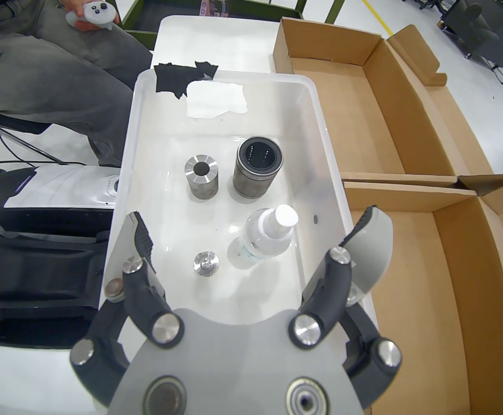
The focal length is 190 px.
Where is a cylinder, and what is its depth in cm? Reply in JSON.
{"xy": [259, 159], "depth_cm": 23.0}
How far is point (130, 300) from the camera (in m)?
0.070
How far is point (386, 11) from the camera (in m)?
2.091
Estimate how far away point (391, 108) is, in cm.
32.9
